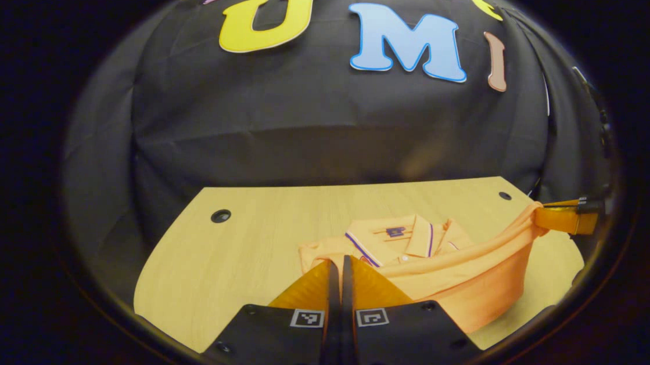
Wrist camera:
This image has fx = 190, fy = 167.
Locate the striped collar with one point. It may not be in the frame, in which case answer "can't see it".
(394, 239)
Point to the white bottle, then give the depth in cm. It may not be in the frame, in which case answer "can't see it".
can't see it
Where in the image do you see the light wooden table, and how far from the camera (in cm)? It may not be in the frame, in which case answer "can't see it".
(229, 265), 27.8 cm
